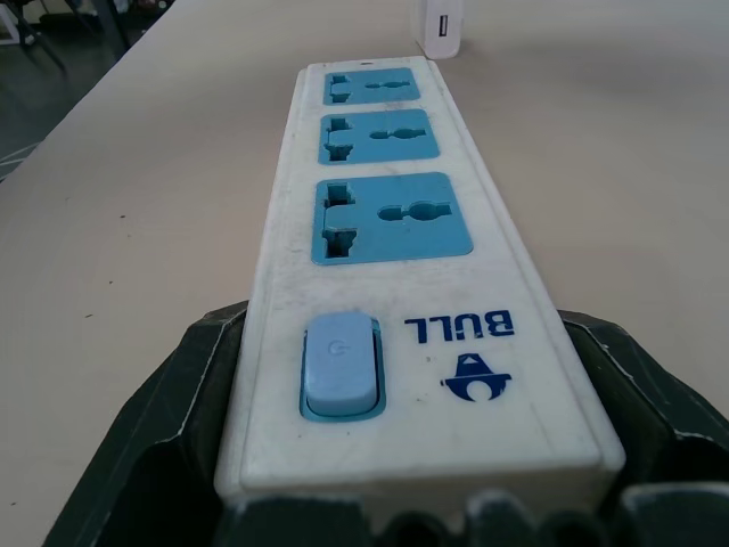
**I need the width of the pale blue switch @ column 340, row 366.**
1.1 cm

**How far away does the pale blue switch @ column 340, row 366 sit from the point where this was shot?
(a) 13.8 cm
(b) 3.3 cm
(c) 6.7 cm**
(c) 6.7 cm

